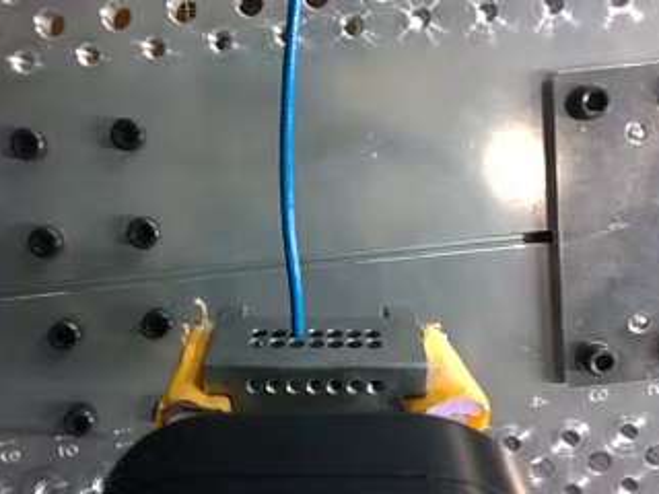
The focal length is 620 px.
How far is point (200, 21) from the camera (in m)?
0.19
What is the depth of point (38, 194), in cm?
19.5
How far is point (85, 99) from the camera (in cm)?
19.0
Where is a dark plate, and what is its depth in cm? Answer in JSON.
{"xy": [635, 221], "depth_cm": 19.4}
